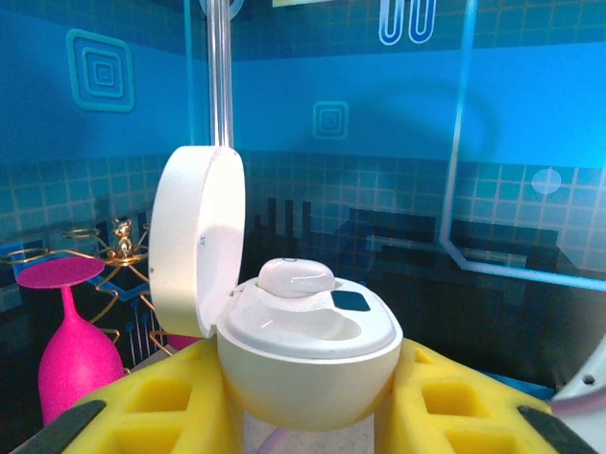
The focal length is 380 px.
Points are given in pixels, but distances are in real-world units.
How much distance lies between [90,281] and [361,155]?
1.787 ft

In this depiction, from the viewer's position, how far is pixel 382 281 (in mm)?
792

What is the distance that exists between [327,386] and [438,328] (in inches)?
30.41

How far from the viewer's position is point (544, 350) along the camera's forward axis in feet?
2.257

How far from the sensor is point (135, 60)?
25.53 inches

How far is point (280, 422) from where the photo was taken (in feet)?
0.224

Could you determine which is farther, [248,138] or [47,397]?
[248,138]

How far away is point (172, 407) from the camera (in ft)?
0.232

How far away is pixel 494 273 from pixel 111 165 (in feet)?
2.339

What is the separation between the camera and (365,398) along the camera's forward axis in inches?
2.70

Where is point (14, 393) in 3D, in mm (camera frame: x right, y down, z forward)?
(-412, 238, 530)

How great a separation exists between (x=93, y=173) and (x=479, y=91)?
665mm

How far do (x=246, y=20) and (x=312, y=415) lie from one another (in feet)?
2.849

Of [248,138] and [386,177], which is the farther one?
[248,138]

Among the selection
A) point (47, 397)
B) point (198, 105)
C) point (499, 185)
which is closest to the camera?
point (47, 397)

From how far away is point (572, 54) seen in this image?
581mm

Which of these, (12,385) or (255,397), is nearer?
(255,397)

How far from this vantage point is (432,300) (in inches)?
29.77

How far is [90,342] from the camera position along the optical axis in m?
0.392

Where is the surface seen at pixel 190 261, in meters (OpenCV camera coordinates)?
(-0.018, 0.006, 0.061)

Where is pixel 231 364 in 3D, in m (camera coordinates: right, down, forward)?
(-0.013, 0.026, 0.070)

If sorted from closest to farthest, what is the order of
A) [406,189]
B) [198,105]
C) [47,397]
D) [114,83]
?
1. [47,397]
2. [114,83]
3. [406,189]
4. [198,105]

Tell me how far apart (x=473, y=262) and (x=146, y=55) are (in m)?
0.716
